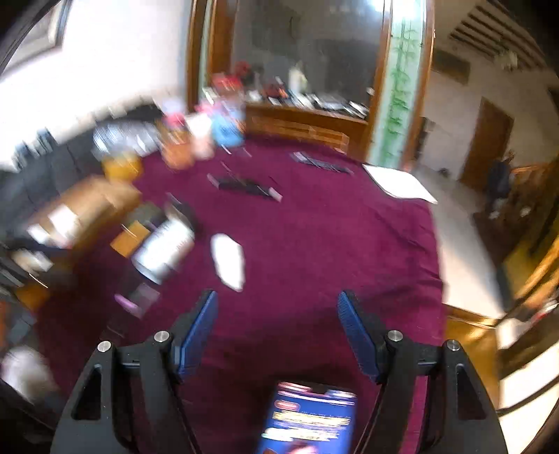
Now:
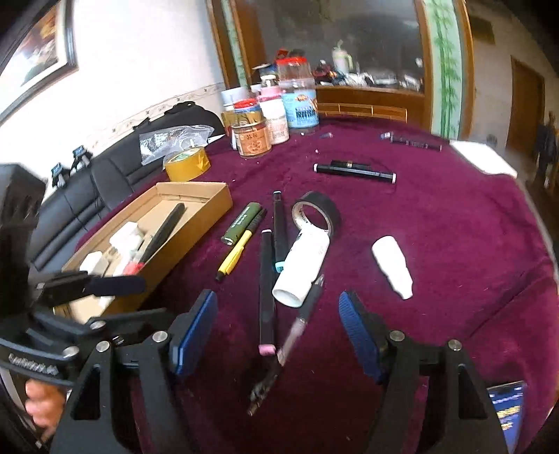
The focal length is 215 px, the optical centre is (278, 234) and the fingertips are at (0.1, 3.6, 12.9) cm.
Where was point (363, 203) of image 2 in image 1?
[240, 215]
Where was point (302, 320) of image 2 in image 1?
[154, 290]
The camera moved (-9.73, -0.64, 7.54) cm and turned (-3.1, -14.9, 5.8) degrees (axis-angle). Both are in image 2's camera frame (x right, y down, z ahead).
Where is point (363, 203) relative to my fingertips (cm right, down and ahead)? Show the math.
Same point in image 1: (240, 215)
Lens distortion: too large to triangulate
Depth ~ 28.9 cm
Right of the camera ~ 12.2 cm
Down from the camera ~ -4.5 cm
From the fingertips = (right, down, depth) - fingertips = (12.2, -4.5, 28.9) - (0.1, 3.6, 12.9) = (12.1, -8.1, 16.0) cm
Would the fingertips close on that exact spot? no
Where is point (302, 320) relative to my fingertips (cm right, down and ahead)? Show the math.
Same point in image 1: (154, 290)
Lens distortion: too large to triangulate
Depth ~ 17.2 cm
Right of the camera ~ 2.0 cm
Down from the camera ~ 7.3 cm
From the fingertips = (right, down, depth) - fingertips = (2.0, 7.3, 17.2) - (0.1, 3.6, 12.9) = (1.9, 3.7, 4.3) cm
Would the fingertips close on that exact spot? no
